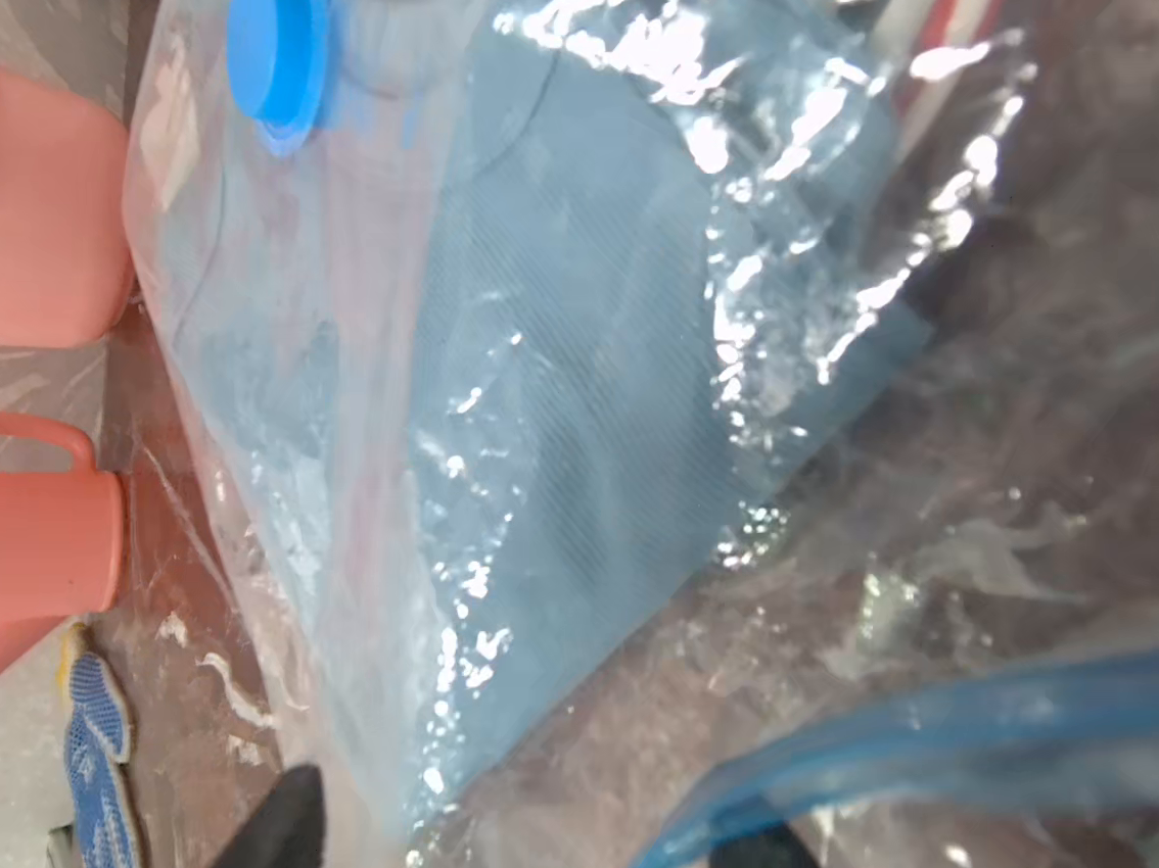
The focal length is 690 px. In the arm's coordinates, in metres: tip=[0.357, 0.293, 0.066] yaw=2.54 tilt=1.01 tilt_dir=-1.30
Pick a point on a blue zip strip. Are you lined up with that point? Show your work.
Blue zip strip: pixel (1036, 722)
Where the gripper would land if it went straight down: (736, 718)
Gap right in the picture: about 0.046 m
Gap up in the picture: about 0.010 m
Picture right, in the arm's axes = (cos(yaw), sin(yaw)) = (cos(2.54), sin(2.54)) = (-0.824, 0.566)
Picture up, in the arm's axes = (-sin(yaw), cos(yaw)) = (-0.566, -0.824)
Move = gap right * picture right + gap up * picture up = 0.046 * (-0.824, 0.566) + 0.010 * (-0.566, -0.824) = (-0.044, 0.018) m
Goal = tip + move = (0.357, 0.293) + (-0.044, 0.018) = (0.313, 0.311) m
Distance to move = sqrt((-0.044)^2 + 0.018^2) = 0.048 m
Lined up (within 0.02 m)? 0.048 >= 0.02, so no
